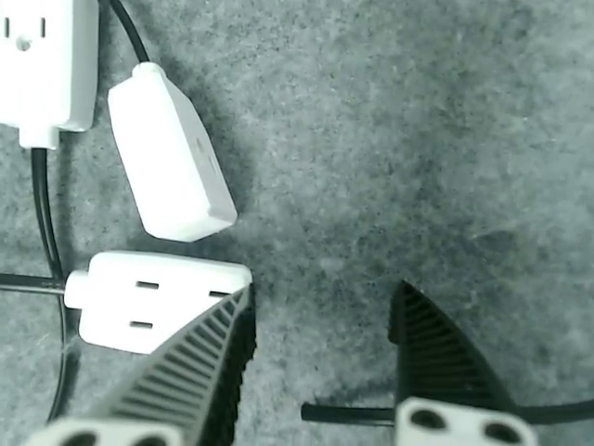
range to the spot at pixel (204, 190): 11.9 cm.
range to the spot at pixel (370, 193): 14.9 cm.
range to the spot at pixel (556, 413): 13.6 cm.
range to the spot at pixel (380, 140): 15.0 cm.
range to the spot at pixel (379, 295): 14.8 cm.
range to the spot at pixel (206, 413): 7.7 cm.
